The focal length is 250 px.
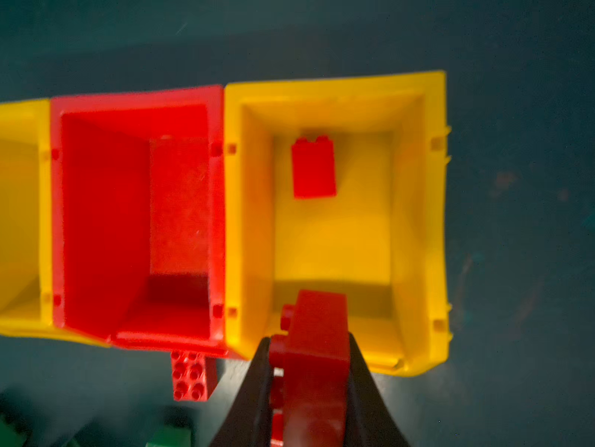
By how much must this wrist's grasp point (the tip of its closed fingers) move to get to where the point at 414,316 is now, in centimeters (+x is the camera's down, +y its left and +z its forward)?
(0.6, -7.2, 5.7)

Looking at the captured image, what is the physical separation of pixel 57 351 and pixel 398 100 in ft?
1.24

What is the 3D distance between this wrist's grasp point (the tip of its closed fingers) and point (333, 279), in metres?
0.12

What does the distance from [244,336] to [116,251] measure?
0.419ft

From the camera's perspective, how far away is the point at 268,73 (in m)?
0.21

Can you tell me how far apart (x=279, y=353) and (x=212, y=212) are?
0.09 m

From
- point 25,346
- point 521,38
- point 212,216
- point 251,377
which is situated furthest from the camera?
point 25,346

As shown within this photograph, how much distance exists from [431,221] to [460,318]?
0.393 ft

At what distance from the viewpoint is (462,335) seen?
0.21 metres

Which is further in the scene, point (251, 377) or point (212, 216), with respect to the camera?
point (212, 216)

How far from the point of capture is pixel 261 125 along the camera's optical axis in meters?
0.17

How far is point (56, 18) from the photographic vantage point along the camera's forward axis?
0.769ft

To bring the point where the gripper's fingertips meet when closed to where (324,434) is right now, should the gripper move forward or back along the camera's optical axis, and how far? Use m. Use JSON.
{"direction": "back", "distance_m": 0.024}

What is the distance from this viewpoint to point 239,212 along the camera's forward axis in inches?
5.61

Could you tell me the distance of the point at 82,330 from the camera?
0.575ft

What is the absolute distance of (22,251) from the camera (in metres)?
0.23

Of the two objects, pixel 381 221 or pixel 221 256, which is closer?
pixel 221 256

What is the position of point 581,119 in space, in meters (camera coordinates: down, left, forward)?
(-0.072, -0.210, 0.184)

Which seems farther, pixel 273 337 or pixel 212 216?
pixel 212 216

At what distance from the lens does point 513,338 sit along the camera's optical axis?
0.665 ft

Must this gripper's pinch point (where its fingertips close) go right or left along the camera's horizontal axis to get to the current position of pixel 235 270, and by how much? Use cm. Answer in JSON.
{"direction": "left", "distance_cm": 3.3}

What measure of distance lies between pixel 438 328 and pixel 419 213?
57 millimetres

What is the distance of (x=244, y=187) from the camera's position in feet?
0.48

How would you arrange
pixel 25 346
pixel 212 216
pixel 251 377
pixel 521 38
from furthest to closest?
pixel 25 346, pixel 521 38, pixel 212 216, pixel 251 377

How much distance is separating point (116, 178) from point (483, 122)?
290mm

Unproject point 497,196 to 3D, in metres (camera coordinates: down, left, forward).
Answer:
(-0.020, -0.155, 0.196)

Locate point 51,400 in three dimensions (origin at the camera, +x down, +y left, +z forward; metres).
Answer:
(0.172, 0.255, 0.267)
